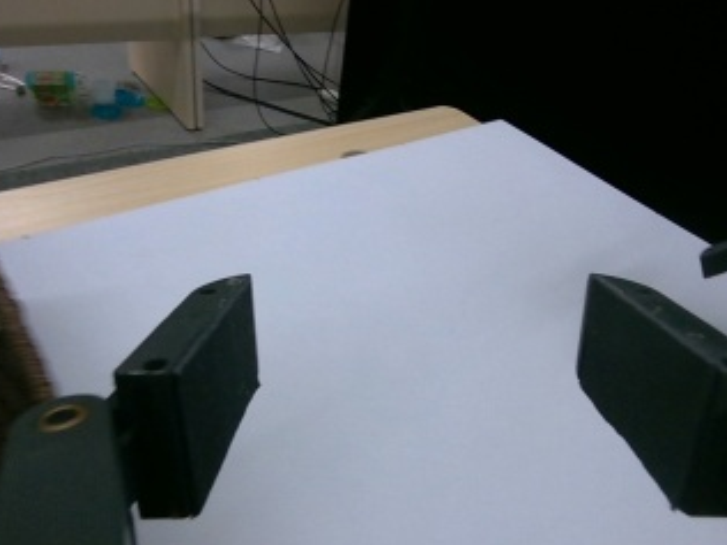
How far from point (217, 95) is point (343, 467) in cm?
201.7

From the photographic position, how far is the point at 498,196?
21.71 inches

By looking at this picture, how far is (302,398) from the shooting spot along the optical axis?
0.32 m

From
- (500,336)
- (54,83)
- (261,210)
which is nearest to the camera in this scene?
(500,336)

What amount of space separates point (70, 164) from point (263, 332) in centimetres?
148.9

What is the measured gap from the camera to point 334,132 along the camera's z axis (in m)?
0.64

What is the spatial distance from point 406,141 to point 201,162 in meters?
0.26

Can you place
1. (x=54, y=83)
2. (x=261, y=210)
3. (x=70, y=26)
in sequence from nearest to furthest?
(x=261, y=210) < (x=70, y=26) < (x=54, y=83)

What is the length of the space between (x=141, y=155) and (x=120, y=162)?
2.89 inches

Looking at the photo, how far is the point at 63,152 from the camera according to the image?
5.187 feet

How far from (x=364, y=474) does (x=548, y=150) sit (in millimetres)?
526

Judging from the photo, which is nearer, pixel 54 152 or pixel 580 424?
pixel 580 424

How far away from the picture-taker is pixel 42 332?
32.9 centimetres

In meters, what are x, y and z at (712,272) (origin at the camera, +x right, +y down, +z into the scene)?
(0.262, 0.000, 0.363)

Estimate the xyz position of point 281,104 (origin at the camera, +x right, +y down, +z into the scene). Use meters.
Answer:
(-0.332, -0.687, 2.050)

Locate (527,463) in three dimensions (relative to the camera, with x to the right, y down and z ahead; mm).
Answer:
(105, 122, 315)

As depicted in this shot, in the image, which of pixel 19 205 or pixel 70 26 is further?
pixel 70 26

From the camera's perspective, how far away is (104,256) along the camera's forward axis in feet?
1.27

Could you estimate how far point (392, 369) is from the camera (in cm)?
35.2

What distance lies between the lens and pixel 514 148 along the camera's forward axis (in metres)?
0.65

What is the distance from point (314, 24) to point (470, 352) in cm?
178.6

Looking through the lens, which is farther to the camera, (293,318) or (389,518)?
(293,318)

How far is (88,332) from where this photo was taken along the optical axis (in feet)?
1.10
